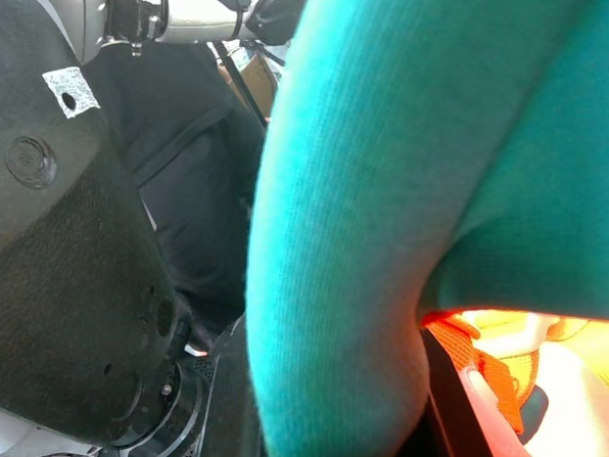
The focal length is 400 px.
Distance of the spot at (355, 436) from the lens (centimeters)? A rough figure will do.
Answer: 6 cm.
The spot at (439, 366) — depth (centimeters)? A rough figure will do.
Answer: Maybe 7 cm.
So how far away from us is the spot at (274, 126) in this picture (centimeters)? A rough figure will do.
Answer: Close to 5 cm.
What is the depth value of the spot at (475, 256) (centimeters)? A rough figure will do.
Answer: I'd say 6 cm.
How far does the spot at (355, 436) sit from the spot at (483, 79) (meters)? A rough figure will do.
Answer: 0.05 m or so.
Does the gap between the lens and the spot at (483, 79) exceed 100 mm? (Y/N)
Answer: N.
